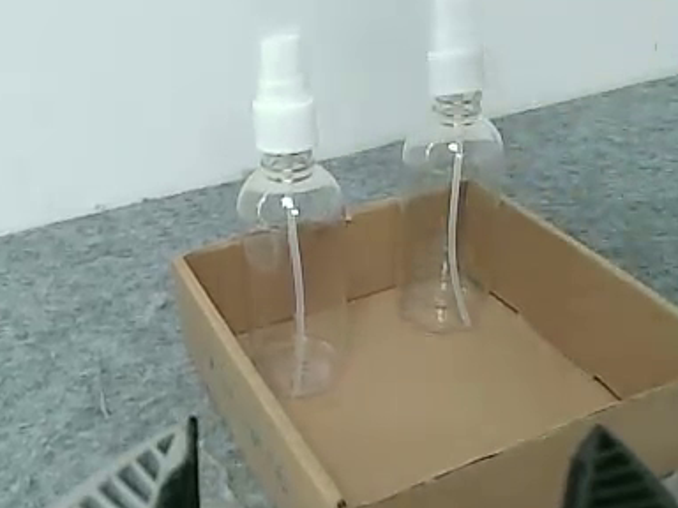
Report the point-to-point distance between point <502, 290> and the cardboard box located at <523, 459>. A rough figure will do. About 6 inches.
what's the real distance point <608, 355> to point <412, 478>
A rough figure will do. Approximately 4 inches.
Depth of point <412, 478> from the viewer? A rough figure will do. I'd estimate 12 inches.
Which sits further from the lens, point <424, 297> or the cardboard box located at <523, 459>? I'd go with point <424, 297>.
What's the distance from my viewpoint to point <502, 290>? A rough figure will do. 16 inches from the camera.
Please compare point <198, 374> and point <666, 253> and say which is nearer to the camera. Point <198, 374> is closer.
